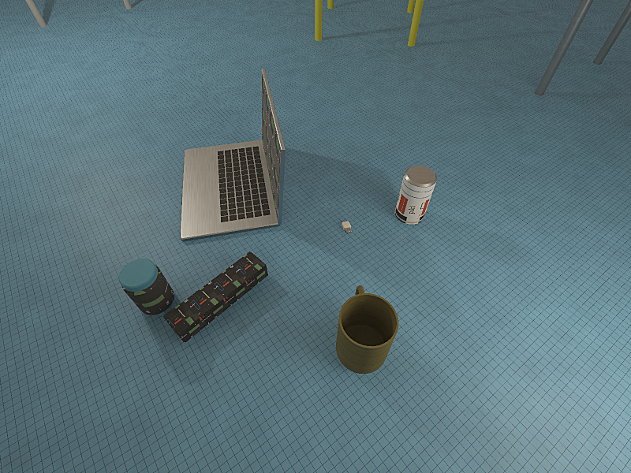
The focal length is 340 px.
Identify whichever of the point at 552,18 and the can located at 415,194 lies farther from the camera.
The point at 552,18
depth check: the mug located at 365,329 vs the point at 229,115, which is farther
The point at 229,115
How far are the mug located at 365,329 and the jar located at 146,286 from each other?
0.384 m
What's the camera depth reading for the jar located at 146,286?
0.575 m
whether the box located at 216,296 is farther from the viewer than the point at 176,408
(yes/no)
Yes
